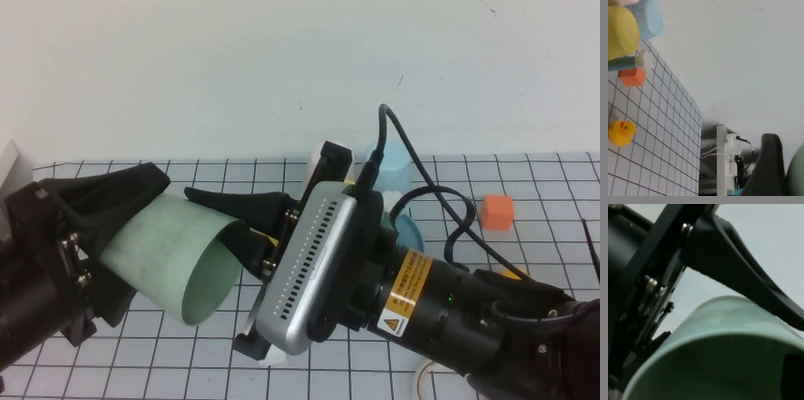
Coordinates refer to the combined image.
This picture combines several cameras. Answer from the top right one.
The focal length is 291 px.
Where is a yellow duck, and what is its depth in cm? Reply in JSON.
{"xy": [622, 131], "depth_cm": 57.4}
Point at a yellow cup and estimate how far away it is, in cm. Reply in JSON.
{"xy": [611, 32], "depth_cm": 35.1}
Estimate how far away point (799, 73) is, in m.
0.92
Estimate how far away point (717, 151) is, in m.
1.31
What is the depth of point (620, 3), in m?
0.40
